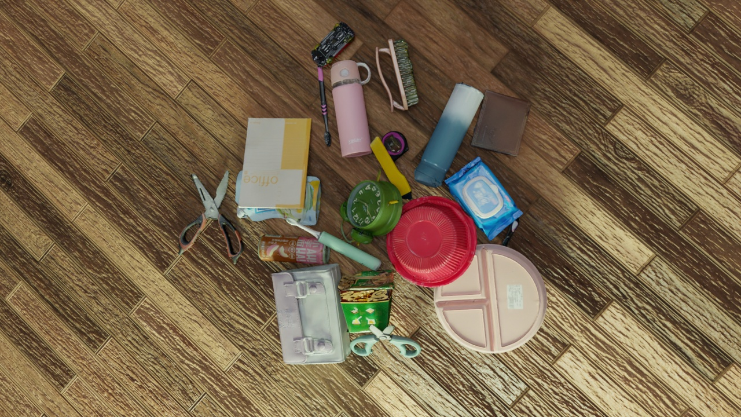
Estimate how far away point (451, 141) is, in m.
1.068
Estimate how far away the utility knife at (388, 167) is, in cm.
111.9
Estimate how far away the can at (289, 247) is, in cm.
114.1
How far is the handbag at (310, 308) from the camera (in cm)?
111.8
